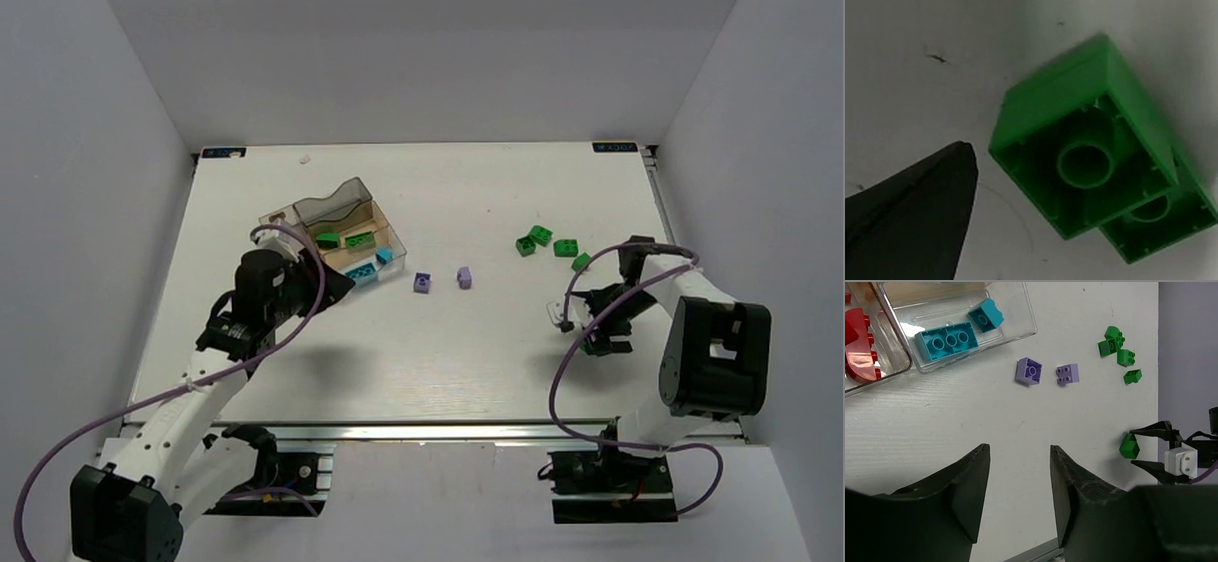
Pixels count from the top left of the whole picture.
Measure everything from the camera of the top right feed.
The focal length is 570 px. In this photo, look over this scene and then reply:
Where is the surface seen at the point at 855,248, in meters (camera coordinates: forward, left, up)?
(0.090, 0.025, -0.016)

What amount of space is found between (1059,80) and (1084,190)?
0.093 feet

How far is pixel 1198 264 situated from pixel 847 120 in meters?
0.119

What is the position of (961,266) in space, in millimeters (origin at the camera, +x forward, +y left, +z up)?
(198, 22, -41)

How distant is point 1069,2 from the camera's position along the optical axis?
14.2 cm

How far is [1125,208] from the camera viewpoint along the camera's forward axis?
0.445ft

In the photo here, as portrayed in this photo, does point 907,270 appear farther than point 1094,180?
No

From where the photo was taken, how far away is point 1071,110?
0.404 ft

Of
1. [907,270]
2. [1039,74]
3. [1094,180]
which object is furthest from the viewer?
[1039,74]

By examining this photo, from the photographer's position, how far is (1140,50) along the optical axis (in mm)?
147

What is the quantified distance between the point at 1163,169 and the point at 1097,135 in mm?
18

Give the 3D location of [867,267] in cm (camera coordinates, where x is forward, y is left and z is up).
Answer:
(9.4, 2.5, -1.9)

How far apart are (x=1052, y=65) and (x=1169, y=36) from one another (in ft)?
0.106

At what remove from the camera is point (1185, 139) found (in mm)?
161

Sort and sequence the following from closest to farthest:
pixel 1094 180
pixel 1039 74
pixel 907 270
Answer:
pixel 907 270 → pixel 1094 180 → pixel 1039 74

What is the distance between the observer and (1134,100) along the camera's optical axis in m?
0.134

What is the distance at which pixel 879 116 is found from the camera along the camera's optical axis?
168mm

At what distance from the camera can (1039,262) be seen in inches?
7.61

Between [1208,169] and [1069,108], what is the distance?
6.4 centimetres

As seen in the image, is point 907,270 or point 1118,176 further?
point 1118,176

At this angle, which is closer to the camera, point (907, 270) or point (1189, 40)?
point (907, 270)

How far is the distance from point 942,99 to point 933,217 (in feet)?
0.159

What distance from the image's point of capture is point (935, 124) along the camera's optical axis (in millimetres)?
168
